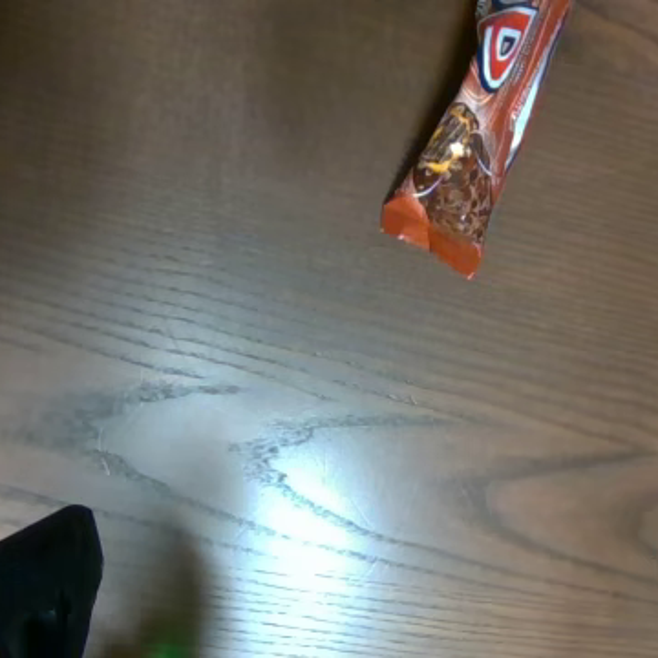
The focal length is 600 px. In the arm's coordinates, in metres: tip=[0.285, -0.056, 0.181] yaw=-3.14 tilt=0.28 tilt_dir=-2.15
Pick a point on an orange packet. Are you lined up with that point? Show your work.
Orange packet: pixel (437, 211)
Spot straight below the gripper: (313, 313)
Gap right in the picture ≈ 0.052 m
Gap up in the picture ≈ 0.049 m
Picture right, in the arm's axes = (cos(yaw), sin(yaw)) = (cos(-3.14), sin(-3.14)) = (-1.000, -0.002)
Picture up, in the arm's axes = (-sin(yaw), cos(yaw)) = (0.002, -1.000)
Move = gap right × picture right + gap up × picture up = 0.052 × (-1.000, -0.002) + 0.049 × (0.002, -1.000) = (-0.052, -0.049) m
Target = tip + move = (0.285, -0.056) + (-0.052, -0.049) = (0.233, -0.105) m
Length of the move = √((-0.052)² + (-0.049)²) = 0.071 m
Lined up (within 0.02 m)? 0.071 ≥ 0.02, so no
